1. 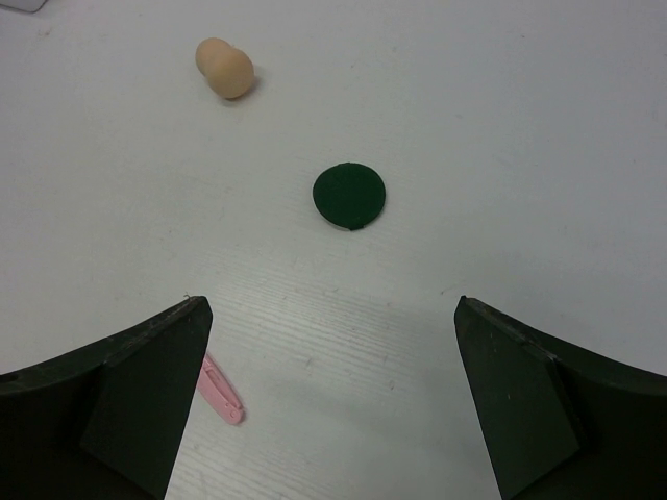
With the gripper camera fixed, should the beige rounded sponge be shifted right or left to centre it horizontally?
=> Right.
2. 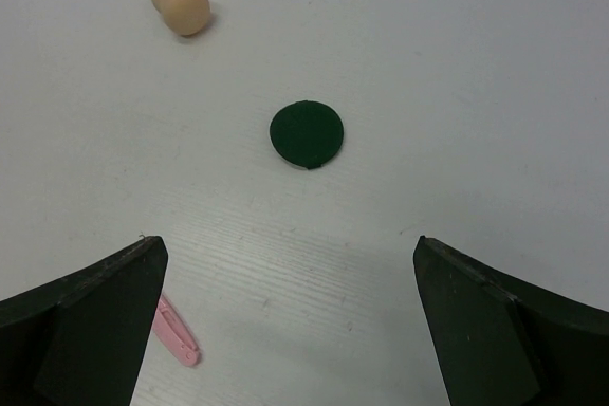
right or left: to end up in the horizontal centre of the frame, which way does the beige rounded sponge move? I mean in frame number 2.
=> Right.
